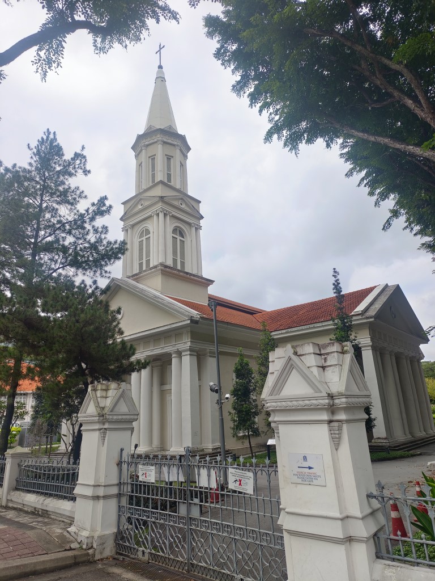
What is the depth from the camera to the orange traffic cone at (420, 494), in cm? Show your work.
Edges: (416, 481), (423, 513)
Actual span parallel to the image plane ≈ 31.9 cm
Apparent span = √((423 − 416)² + (513 − 481)²) = 33 px
Focal length ≈ 380 px
Depth = focal length × actual span / apparent span = 380 × 31.9 / 33 = 367.3 cm
